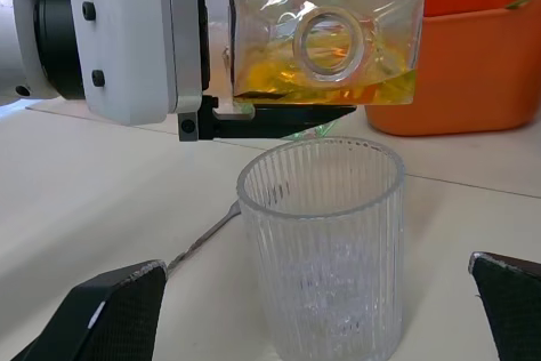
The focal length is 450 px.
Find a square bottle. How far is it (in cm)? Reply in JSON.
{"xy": [323, 55], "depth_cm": 17.6}
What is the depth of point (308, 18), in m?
0.168
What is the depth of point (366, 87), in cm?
18.8
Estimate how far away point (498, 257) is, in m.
0.096
